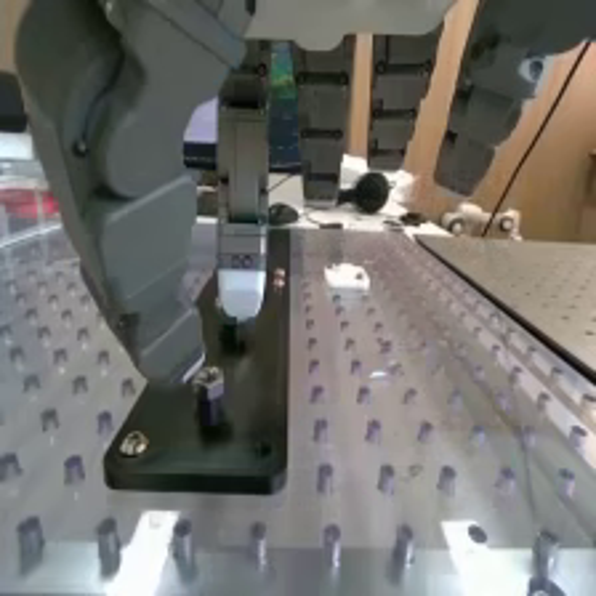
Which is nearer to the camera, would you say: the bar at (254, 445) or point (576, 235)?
Comparing how far the bar at (254, 445) and point (576, 235) are from the camera, the nearer is the bar at (254, 445).
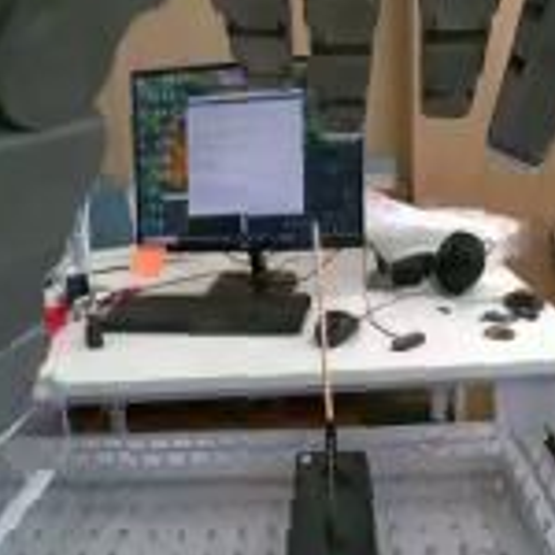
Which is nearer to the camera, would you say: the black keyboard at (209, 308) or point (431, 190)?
Comparing how far the black keyboard at (209, 308) and point (431, 190) are from the camera, the nearer is the black keyboard at (209, 308).
